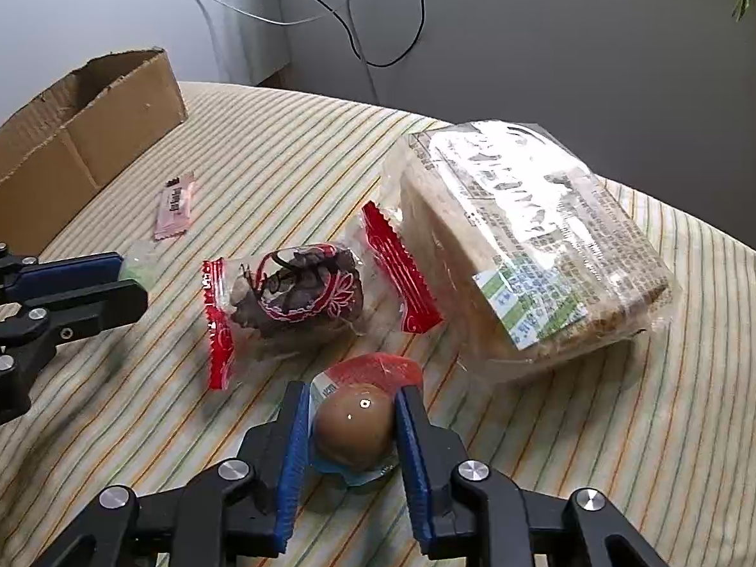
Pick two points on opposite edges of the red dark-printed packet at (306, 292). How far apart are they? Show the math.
Physical size ~ 8.1 cm
Edge pixels: (206, 321), (414, 262)
Size in pixels = sqrt((414 - 206)**2 + (321 - 262)**2) = 216 px
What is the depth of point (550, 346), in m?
0.11
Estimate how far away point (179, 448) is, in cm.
13.3
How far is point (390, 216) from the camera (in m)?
0.19
